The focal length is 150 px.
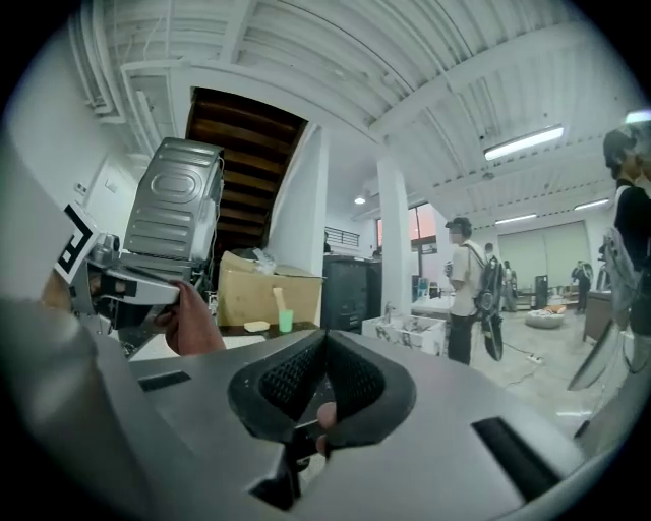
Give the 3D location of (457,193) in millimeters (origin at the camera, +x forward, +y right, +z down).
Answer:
(2569, 2765, -1248)

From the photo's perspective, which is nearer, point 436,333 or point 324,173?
point 436,333

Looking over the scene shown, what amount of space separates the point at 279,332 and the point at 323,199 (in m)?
1.058

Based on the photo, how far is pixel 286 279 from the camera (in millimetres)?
779

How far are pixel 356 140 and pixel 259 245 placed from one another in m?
2.270

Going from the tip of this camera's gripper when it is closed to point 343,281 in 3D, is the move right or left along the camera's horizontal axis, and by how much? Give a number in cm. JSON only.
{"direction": "right", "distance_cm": 16.3}

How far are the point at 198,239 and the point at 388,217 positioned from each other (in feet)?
5.729

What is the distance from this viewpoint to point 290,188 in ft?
6.479

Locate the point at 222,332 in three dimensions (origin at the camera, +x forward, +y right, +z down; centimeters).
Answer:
(54.1, -44.5, 34.0)

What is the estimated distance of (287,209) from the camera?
6.352ft

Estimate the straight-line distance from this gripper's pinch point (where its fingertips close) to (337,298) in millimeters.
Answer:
1299

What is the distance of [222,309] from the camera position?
620 millimetres

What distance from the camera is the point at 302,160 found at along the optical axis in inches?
68.89

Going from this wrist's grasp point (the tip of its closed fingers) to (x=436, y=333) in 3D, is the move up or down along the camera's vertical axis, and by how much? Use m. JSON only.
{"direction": "down", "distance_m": 0.476}

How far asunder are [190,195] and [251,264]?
671 mm

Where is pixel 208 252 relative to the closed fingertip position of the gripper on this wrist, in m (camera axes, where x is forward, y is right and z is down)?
(0.855, -0.856, -0.052)

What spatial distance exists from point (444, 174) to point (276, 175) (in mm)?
2853

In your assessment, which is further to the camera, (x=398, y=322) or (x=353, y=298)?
(x=353, y=298)

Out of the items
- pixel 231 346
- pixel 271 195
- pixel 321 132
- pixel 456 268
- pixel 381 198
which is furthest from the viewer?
pixel 271 195

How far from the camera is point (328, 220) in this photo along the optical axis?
592.1 cm

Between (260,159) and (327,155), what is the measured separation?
3.065 feet

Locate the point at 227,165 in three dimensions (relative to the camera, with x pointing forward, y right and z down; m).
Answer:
(1.608, -1.263, -1.113)

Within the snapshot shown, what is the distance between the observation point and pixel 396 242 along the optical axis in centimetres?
152.0

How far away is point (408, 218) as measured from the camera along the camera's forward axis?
162.7 centimetres

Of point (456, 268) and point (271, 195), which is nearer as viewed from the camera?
point (456, 268)

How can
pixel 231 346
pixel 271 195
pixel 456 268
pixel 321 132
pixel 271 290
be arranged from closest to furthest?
1. pixel 231 346
2. pixel 271 290
3. pixel 456 268
4. pixel 321 132
5. pixel 271 195

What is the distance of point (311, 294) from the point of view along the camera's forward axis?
865 millimetres
